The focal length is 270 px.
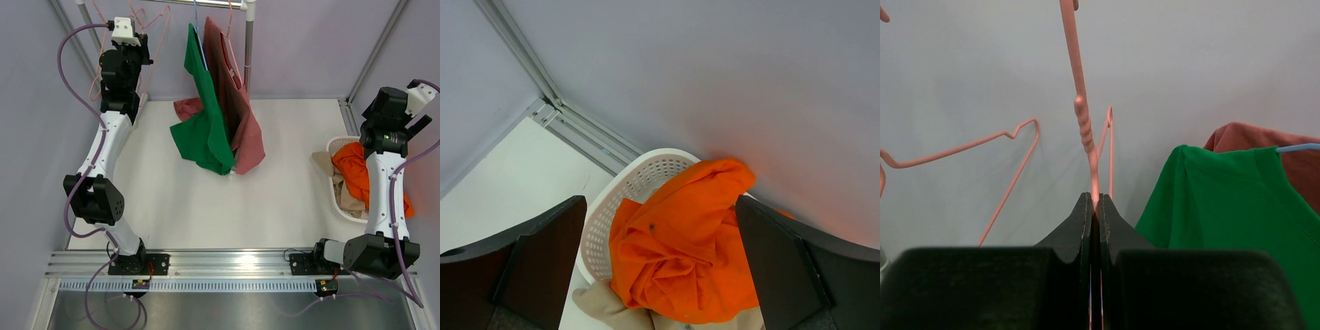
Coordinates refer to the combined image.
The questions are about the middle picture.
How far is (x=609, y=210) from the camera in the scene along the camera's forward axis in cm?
42.4

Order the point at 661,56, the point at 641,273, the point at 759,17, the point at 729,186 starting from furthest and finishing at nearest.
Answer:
the point at 729,186
the point at 641,273
the point at 661,56
the point at 759,17

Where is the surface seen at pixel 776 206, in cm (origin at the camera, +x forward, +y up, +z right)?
(40.7, -5.9, 17.3)

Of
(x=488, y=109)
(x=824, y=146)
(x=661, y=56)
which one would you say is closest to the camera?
(x=824, y=146)

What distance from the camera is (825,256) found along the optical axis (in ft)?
0.23

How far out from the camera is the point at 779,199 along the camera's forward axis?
0.38 metres

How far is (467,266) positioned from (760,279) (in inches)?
4.23

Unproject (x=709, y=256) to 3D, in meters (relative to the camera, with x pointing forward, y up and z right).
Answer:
(0.306, -0.100, 0.053)

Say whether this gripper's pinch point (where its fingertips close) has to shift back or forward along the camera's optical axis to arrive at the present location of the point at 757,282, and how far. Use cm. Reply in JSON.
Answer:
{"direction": "back", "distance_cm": 2.7}

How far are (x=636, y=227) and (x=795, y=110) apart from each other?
0.20m

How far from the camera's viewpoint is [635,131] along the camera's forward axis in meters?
0.52

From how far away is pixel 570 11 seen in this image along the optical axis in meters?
0.33

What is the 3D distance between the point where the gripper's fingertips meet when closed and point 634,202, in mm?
237

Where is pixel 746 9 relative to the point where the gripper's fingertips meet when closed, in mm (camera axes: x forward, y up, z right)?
(44, 134, 62)

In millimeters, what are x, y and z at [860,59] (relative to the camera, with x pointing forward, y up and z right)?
(174, 71, 129)

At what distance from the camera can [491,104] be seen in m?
0.52

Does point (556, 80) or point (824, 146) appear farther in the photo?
point (556, 80)

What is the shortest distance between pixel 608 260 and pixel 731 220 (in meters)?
0.19

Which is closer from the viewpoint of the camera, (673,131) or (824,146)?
(824,146)

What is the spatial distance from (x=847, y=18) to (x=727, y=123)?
0.16 m

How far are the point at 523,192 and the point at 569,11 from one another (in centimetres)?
33.6

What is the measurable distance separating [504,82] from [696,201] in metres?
0.45

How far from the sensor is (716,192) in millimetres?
347

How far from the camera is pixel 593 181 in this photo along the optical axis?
0.51 m

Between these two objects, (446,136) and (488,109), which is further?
(488,109)

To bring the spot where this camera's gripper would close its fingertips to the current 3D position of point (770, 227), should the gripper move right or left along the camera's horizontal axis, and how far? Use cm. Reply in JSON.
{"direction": "right", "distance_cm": 4.4}

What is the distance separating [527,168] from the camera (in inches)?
20.85
